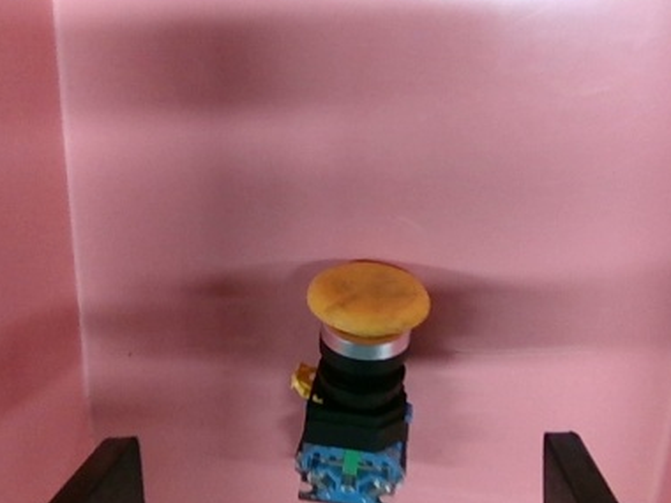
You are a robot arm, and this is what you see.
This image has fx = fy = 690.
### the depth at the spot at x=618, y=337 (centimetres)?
23.7

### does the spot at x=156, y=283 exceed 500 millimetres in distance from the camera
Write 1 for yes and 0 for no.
0

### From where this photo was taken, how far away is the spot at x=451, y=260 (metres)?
0.236

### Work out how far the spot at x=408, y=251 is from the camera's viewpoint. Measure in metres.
0.237

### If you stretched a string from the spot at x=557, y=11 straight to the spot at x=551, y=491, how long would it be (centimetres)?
13.9

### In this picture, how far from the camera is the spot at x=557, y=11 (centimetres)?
20.1

